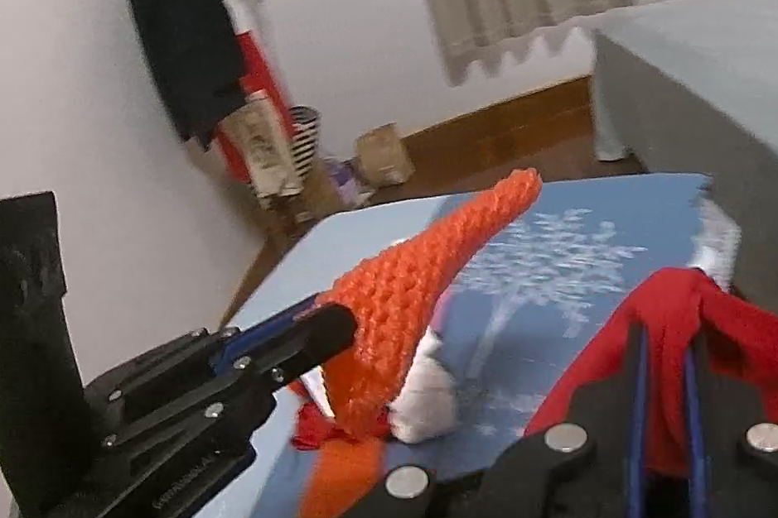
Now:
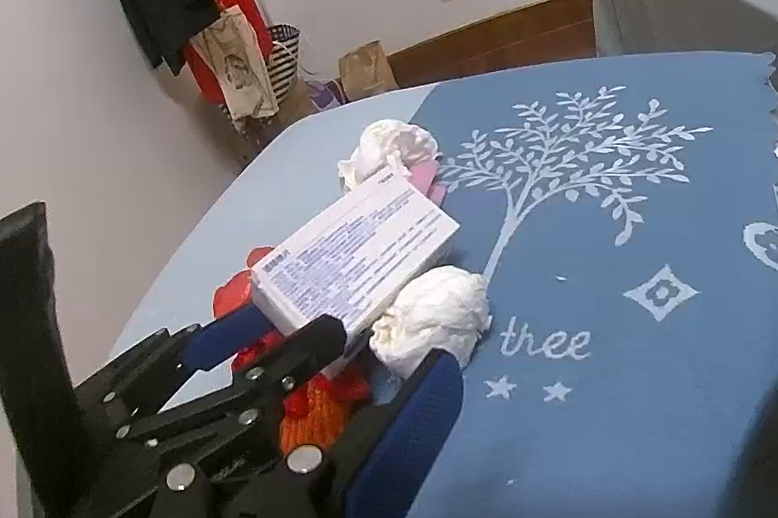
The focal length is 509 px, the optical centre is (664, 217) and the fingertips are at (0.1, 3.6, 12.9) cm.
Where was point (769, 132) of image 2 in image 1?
[689, 249]
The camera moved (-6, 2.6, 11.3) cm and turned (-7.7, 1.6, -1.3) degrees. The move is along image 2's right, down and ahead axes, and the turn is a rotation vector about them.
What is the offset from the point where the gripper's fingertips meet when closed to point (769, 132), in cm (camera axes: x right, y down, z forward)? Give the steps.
In image 1: (689, 249)
Lens distortion: small
Corrected for the turn = (689, 249) rotated by (7.7, -1.6, 1.3) degrees = (675, 181)
Disparity in x = 675 - 769 = -94 px
Pixels from centre = 675 - 664 = 11 px
Depth = (focal length · move right - pixels from centre · move ahead) / disparity = (509 · (-6) - 11 · 11.3) / (-94) = (-3054 - 124.3) / (-94) = -3178.3 / (-94) = 33.8 cm
Right of the camera ≈ 7.1 cm
Down from the camera ≈ -5.8 cm
Offset = (right, down, depth) - fingertips = (7.1, -5.8, 33.8) - (0.1, 3.6, 12.9) = (7.0, -9.4, 20.9) cm
Between the fingers? no
